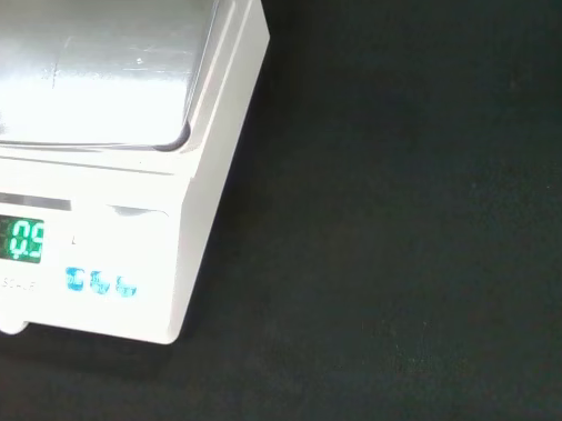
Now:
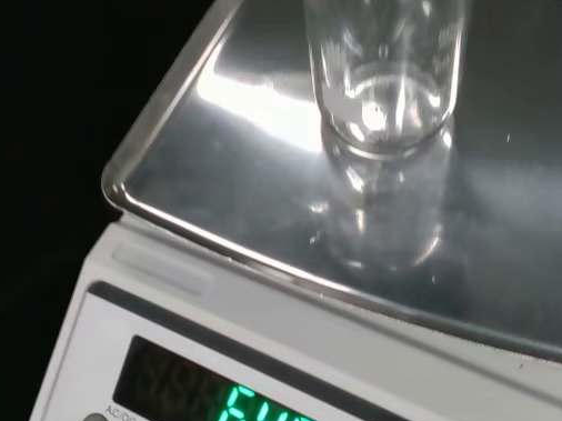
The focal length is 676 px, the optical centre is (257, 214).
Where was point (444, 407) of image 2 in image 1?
[104, 194]
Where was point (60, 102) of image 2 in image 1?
out of view
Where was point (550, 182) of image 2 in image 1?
[145, 68]
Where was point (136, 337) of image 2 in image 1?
out of view
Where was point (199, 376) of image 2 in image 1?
out of view
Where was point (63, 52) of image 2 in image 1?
out of view
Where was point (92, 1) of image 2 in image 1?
out of view
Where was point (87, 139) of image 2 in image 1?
out of view
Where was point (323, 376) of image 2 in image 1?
[42, 197]
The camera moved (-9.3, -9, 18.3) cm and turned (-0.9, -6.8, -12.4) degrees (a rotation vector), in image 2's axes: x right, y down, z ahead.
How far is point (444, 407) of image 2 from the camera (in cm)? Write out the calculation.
Match in image 1: (104, 194)
Lens distortion: small
Corrected for the turn = (104, 194) rotated by (0.9, 6.8, 12.4) degrees = (195, 161)
Disparity in x = 195 - 444 = -249 px
Pixels from centre = 195 - 257 = -62 px
Depth = (focal length * move right - pixels from centre * move ahead) / disparity = (676 * (-9.3) - (-62) * 18.3) / (-249) = (-6286.8 - (-1134.6)) / (-249) = -5152.2 / (-249) = 20.7 cm
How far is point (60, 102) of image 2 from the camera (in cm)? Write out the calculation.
Match in image 1: out of view, so can't triangulate
Depth by eye ~ 37.8 cm
